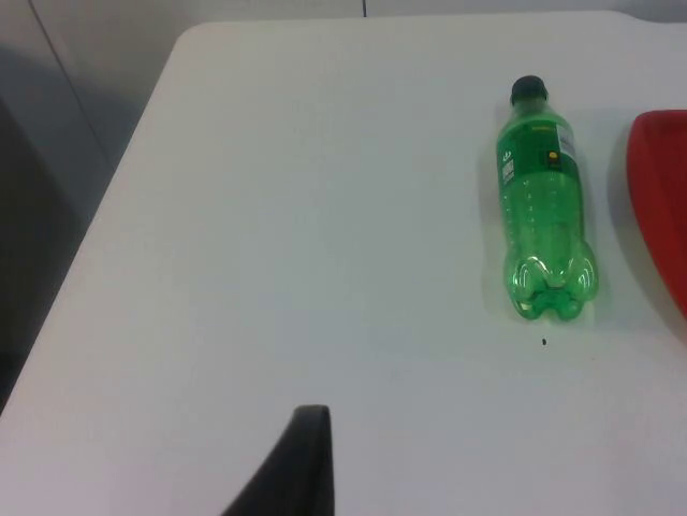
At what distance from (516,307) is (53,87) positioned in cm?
70.7

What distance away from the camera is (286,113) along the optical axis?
2.138 feet

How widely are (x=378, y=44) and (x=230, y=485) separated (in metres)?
0.498

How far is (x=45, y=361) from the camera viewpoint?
0.483 meters

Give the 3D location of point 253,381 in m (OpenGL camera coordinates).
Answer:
(-0.065, -0.077, -0.458)

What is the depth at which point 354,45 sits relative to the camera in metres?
0.720

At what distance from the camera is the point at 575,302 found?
0.447m

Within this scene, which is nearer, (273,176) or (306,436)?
(306,436)

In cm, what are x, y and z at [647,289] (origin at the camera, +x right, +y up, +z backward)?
(21.7, -1.5, -48.1)

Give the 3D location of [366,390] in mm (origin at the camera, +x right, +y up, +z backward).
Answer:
(13, -82, -446)

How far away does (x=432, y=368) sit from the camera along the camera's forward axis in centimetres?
45.3

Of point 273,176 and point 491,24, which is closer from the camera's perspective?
point 273,176

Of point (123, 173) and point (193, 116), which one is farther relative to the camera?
point (193, 116)

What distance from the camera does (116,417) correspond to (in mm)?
448

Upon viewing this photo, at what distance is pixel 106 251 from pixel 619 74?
506 millimetres

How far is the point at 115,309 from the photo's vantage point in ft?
1.671

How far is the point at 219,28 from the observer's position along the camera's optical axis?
0.766 m

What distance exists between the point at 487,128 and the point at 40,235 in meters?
0.816

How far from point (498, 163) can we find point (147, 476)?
1.146 feet

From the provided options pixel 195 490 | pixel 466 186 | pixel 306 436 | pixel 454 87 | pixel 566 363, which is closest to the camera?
pixel 306 436

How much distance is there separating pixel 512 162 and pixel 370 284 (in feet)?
0.471

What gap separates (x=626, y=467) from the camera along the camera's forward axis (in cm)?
39.9

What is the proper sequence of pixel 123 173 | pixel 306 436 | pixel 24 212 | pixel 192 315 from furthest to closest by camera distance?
pixel 24 212
pixel 123 173
pixel 192 315
pixel 306 436
